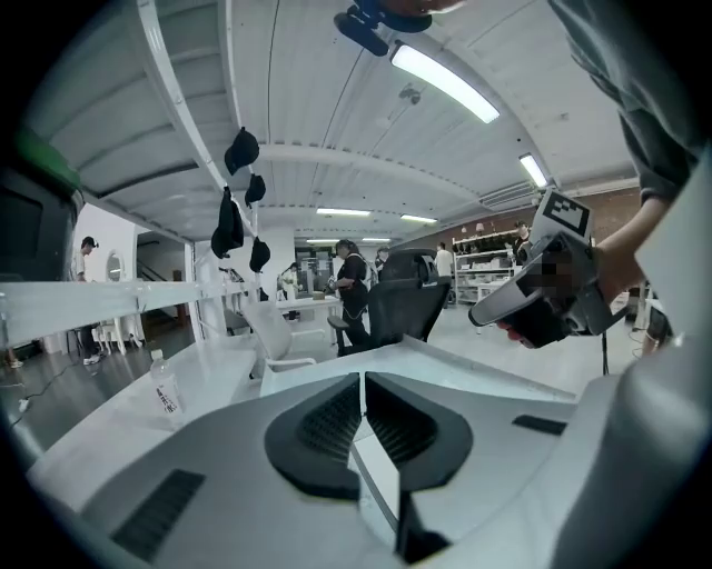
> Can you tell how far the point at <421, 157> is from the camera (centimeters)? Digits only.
225.6
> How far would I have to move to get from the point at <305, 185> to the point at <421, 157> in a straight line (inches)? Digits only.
85.2
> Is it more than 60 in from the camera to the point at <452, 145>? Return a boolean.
true
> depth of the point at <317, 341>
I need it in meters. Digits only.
1.420
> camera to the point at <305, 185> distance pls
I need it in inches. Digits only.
114.1
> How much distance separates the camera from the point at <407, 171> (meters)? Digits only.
2.538
